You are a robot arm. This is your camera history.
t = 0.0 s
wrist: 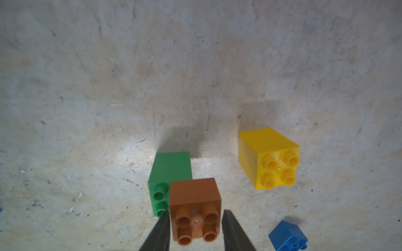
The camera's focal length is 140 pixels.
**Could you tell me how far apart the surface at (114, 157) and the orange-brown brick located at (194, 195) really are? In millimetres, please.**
88 mm.

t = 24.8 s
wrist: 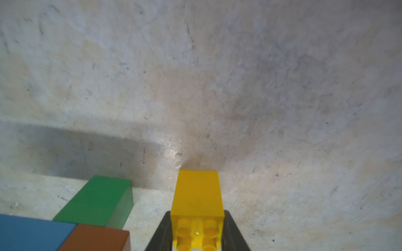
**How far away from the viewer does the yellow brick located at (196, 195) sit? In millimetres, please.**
95 mm.

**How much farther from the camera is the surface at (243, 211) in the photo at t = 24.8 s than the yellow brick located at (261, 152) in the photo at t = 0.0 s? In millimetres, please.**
33 mm.

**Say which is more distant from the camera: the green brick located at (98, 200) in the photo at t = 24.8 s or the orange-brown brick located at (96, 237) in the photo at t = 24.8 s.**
The green brick.

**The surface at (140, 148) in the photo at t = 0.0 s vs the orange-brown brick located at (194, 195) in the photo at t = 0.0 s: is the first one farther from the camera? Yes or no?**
Yes.

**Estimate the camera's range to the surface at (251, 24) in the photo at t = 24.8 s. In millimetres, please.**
75 mm.

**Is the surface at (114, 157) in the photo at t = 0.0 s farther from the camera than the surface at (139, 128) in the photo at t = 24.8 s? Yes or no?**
Yes.

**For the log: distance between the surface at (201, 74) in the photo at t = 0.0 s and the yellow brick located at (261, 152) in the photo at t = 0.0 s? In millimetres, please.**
72 mm.

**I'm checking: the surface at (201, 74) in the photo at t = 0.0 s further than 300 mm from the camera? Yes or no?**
No.

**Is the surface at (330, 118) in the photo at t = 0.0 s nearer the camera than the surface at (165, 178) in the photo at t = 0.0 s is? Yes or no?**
No.

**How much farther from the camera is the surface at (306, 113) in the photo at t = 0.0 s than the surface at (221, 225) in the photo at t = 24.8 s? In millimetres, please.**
51 mm.

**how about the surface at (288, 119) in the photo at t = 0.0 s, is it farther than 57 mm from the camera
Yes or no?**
Yes.

